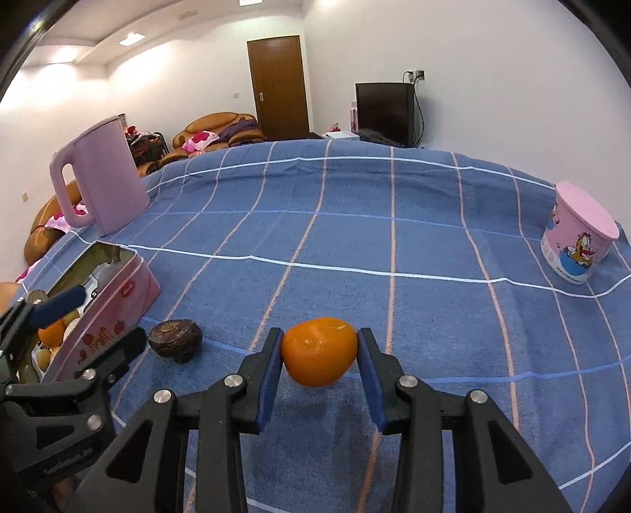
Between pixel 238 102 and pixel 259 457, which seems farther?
pixel 238 102

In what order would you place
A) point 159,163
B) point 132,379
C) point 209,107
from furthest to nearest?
1. point 209,107
2. point 159,163
3. point 132,379

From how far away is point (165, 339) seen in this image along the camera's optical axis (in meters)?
0.13

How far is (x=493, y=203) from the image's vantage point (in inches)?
9.38

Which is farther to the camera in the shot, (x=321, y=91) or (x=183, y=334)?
(x=321, y=91)

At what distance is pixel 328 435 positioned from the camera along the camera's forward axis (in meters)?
0.11

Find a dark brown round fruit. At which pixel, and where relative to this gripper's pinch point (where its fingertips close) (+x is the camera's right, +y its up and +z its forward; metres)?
(174,338), offset (-0.095, -0.008, 0.006)

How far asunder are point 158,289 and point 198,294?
53 mm

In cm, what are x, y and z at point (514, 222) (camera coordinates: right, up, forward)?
(25.2, 6.3, 23.0)

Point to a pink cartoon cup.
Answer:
[576,236]

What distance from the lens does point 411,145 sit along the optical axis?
1292 mm

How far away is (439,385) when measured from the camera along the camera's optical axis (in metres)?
0.12

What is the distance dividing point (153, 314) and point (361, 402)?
189mm

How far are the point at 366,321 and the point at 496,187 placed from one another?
9.91 inches

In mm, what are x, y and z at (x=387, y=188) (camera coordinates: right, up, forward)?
(86, 103, 279)

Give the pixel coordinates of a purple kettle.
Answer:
(102, 185)

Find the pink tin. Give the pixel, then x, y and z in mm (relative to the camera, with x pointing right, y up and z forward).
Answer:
(117,315), at (-175, -39, 155)

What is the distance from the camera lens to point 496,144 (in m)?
0.77

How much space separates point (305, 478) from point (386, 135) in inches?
71.38

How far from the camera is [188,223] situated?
302 millimetres

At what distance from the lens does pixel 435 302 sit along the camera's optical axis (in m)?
0.17
